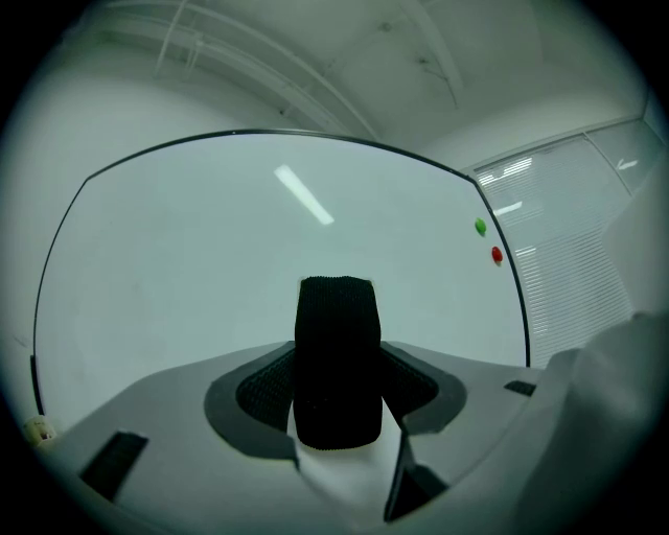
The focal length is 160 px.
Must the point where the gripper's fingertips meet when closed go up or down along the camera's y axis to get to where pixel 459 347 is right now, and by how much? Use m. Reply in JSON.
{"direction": "down", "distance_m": 0.041}

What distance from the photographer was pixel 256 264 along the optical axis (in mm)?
136

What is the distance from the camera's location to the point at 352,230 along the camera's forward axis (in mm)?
170

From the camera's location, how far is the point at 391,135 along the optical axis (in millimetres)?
1605

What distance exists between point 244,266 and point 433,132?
2117 mm

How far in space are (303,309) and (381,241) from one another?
0.118 m

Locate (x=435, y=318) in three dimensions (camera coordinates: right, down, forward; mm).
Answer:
(107, 56, 152)

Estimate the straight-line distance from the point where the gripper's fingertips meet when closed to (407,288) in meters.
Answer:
0.087

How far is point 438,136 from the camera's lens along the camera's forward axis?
1.176 m

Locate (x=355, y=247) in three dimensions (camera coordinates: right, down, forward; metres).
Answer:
(0.020, -0.021, 0.163)

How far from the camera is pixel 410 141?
141.2 centimetres

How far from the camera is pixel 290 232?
6.08 inches

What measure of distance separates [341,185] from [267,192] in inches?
3.68

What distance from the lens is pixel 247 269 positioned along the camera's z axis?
0.133 meters

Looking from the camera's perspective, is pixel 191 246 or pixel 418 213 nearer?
pixel 191 246

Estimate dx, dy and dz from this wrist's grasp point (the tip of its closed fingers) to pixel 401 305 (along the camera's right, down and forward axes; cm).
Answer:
(5.7, -1.4, 4.0)

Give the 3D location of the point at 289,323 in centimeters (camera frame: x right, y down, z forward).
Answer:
(-4.0, 4.7, 12.5)

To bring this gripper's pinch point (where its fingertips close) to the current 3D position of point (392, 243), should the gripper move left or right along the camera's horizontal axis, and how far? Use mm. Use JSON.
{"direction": "right", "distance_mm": 56}

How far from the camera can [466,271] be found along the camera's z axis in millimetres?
187

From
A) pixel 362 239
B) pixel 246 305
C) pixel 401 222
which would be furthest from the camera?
pixel 401 222

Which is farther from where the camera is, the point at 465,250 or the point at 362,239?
the point at 465,250

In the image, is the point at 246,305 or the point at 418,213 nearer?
the point at 246,305

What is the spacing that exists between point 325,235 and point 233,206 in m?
0.110

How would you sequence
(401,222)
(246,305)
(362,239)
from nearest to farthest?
1. (246,305)
2. (362,239)
3. (401,222)

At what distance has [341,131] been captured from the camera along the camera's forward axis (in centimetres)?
153.9

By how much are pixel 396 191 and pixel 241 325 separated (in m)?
0.251

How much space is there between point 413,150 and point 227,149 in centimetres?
188.1
